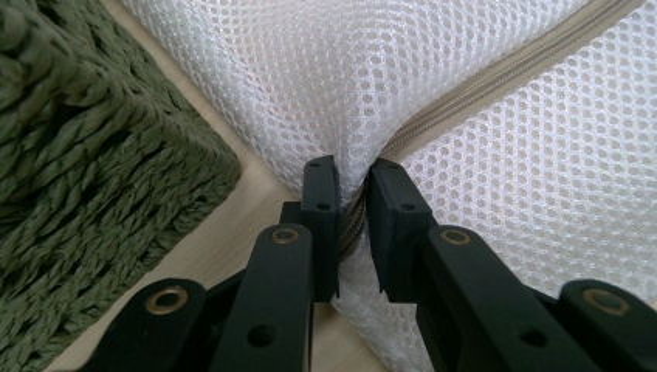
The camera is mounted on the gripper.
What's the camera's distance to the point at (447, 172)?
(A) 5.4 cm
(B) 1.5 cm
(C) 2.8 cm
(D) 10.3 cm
D
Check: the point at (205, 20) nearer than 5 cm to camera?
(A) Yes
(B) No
B
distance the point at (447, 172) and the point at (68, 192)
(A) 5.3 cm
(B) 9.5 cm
B
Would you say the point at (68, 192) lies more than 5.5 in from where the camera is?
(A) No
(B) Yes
A
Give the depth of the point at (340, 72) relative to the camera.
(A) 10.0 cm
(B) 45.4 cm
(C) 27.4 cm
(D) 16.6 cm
A
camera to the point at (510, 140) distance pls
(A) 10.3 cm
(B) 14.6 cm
A
